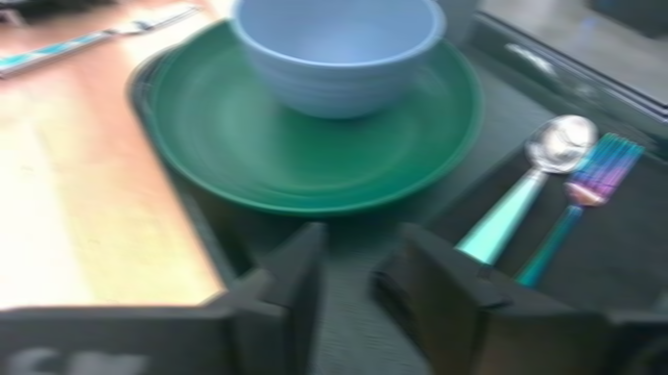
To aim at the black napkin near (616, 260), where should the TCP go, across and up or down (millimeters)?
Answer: 170 millimetres right and 63 millimetres down in the gripper's frame.
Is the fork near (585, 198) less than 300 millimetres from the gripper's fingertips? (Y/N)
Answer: Y.
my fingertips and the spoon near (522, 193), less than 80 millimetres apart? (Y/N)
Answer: N.
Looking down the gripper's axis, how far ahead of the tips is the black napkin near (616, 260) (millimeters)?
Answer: Approximately 86 millimetres.
